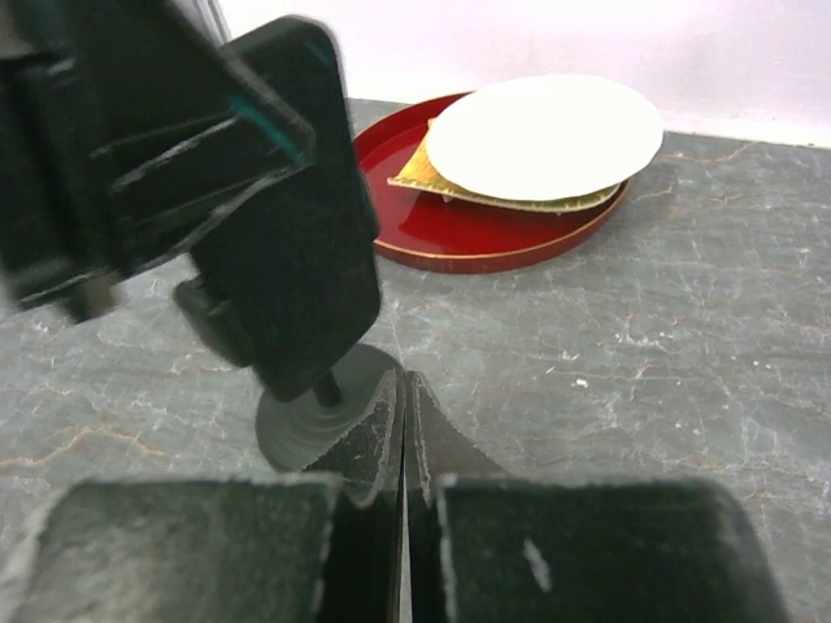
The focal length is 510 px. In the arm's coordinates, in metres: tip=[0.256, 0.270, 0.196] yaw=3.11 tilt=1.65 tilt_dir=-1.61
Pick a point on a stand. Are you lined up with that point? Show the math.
Stand: at (299, 431)
Going straight down, the gripper lands at: (460, 582)
Gap right in the image: about -0.103 m
Gap up in the image: about 0.098 m
Image right, in the arm's axes = (cos(yaw), sin(yaw)) = (cos(3.11), sin(3.11)) = (-1.000, 0.032)
Image up, in the arm's axes = (-sin(yaw), cos(yaw)) = (-0.032, -1.000)
Move = gap right * image right + gap up * image up = -0.103 * (-1.000, 0.032) + 0.098 * (-0.032, -1.000) = (0.100, -0.101) m
New position = tip + move = (0.256, 0.270) + (0.100, -0.101) = (0.356, 0.169) m
Distance to move = sqrt(0.100^2 + (-0.101)^2) = 0.142 m
Lined up (within 0.02 m)? 0.142 >= 0.02, so no
